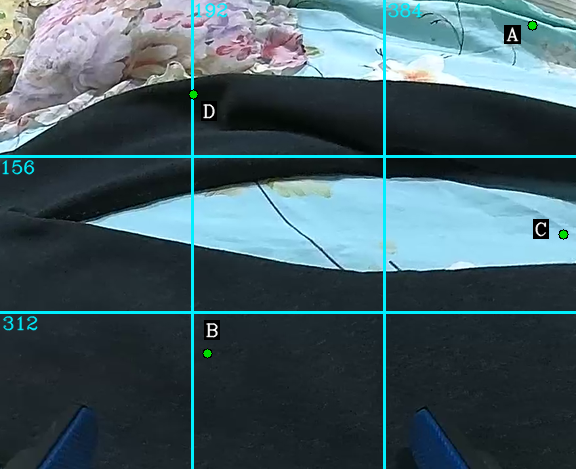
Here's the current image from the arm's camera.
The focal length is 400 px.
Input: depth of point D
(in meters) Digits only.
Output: 0.300
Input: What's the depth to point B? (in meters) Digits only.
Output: 0.151
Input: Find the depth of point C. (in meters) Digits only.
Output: 0.175
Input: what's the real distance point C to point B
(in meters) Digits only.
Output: 0.184
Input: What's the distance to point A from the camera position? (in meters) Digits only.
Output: 0.389
